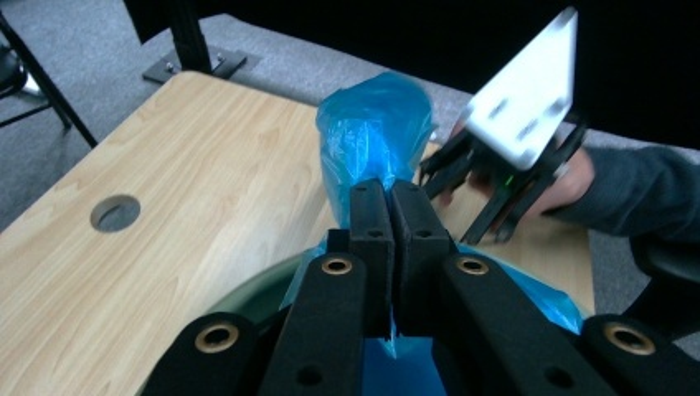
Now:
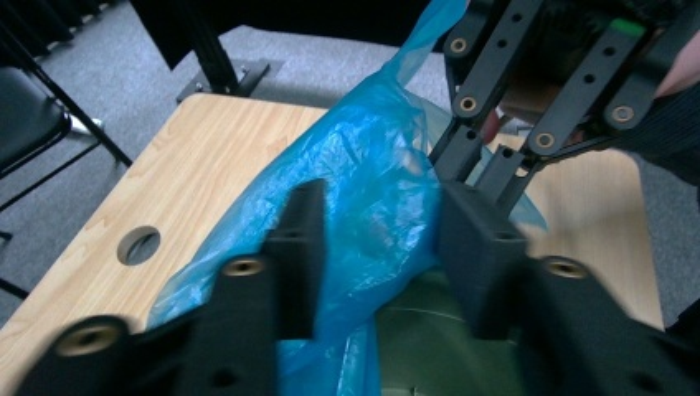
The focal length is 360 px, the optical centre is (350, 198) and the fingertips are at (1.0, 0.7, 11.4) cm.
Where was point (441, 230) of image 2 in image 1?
[498, 206]
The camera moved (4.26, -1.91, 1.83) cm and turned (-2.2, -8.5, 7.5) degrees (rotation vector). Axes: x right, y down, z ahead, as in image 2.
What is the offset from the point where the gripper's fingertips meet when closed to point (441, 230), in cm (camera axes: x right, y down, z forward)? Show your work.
Match in image 1: (498, 206)
Lens distortion: small
Corrected for the turn = (498, 206) rotated by (2.2, 8.5, -7.5) degrees = (564, 168)
Disparity in x = 564 - 441 = 123 px
Pixels from centre = 564 - 350 = 214 px
Depth = (focal length * move right - pixels from centre * move ahead) / disparity = (360 * 4.26 - 214 * 1.83) / 123 = (1533.6 - 391.62) / 123 = 1141.98 / 123 = 9.3 cm
Right of the camera = (x - centre x) * depth / focal length = (441 - 350) * 9.3 / 360 = 2.4 cm
Down from the camera = (y - centre y) * depth / focal length = (230 - 198) * 9.3 / 360 = 0.8 cm
Offset = (right, down, depth) - fingertips = (2.4, 0.8, 9.3) - (1.0, 0.7, 11.4) = (1.4, 0.1, -2.1) cm
Between the fingers? yes
